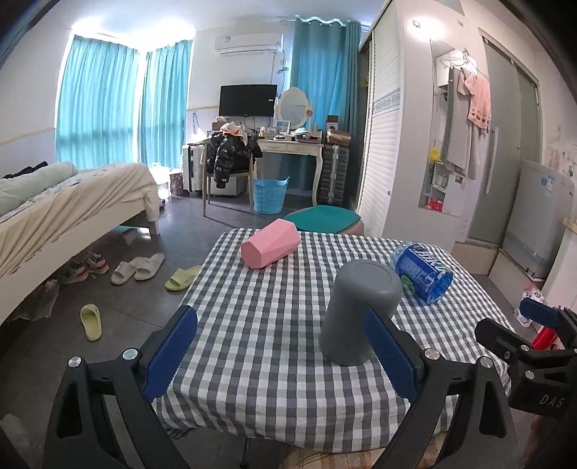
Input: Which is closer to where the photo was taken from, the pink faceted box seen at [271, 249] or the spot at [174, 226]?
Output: The pink faceted box seen at [271, 249], I think.
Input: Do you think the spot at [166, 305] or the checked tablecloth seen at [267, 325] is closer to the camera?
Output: That's the checked tablecloth seen at [267, 325].
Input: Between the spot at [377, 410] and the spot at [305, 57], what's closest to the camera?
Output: Pretty sure it's the spot at [377, 410].
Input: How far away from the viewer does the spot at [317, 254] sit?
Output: 43.3 cm.
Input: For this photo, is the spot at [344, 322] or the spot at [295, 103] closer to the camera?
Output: The closer one is the spot at [344, 322].
